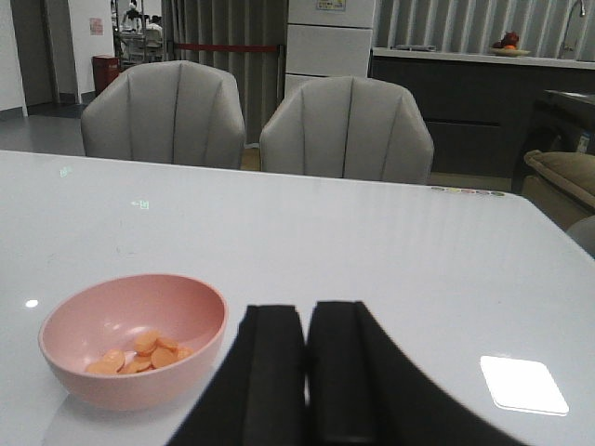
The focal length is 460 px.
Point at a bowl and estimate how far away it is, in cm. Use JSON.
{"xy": [104, 316], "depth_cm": 39.8}
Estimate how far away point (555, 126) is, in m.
1.824
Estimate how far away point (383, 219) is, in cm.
72.1
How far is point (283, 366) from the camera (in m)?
0.091
